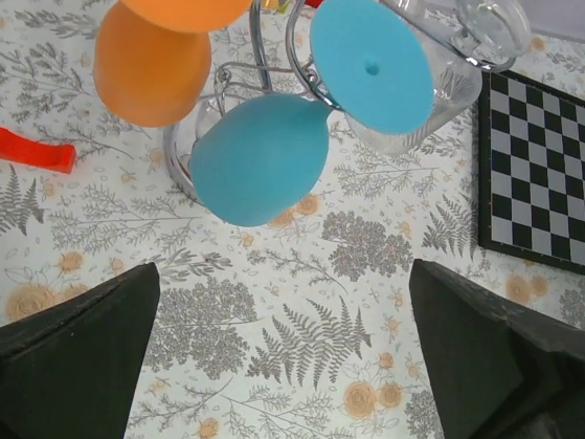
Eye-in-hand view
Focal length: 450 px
The surface at (494, 393) sits 89 millimetres from the camera.
The distance from the camera to the surface at (552, 359) is 70 millimetres.
When the surface at (530, 359) and the surface at (49, 21) are compared by camera distance, the farther is the surface at (49, 21).
In this photo, of the surface at (361, 166) and the surface at (113, 198), the more distant one is the surface at (361, 166).
distance from the surface at (361, 166) to the surface at (582, 309) is roughly 402 millimetres
